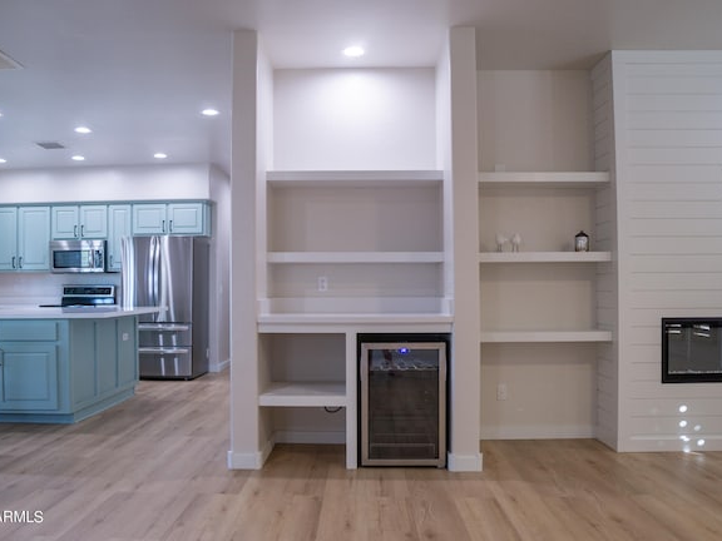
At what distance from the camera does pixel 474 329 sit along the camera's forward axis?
2.91 m

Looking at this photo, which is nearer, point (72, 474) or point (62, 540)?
point (62, 540)

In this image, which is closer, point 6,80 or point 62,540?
point 62,540

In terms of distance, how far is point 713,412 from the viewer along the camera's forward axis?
3.25 metres

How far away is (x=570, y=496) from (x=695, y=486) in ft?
2.50

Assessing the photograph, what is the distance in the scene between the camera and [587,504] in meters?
2.44

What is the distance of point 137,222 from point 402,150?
4034 millimetres

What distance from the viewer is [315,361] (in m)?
3.45

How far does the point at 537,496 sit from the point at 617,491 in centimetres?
46

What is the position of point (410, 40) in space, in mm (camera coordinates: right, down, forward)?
(325, -1514, 3112)

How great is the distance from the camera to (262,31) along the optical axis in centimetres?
297

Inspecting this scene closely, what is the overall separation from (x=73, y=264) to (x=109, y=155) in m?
1.50

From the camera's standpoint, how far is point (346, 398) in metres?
2.93

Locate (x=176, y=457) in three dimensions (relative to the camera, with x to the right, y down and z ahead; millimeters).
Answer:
(-1217, 1233, 3089)

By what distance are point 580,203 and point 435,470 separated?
7.16 ft

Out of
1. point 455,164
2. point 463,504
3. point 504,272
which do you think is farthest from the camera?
point 504,272

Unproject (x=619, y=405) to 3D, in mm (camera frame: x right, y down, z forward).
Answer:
(1743, 908, 3204)

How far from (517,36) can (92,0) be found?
2540mm

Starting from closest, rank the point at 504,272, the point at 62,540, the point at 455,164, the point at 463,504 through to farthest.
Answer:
the point at 62,540 < the point at 463,504 < the point at 455,164 < the point at 504,272

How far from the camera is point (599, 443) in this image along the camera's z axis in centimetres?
336

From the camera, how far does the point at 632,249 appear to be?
324 cm

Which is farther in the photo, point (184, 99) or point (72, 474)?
point (184, 99)

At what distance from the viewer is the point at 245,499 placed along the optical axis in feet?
8.16
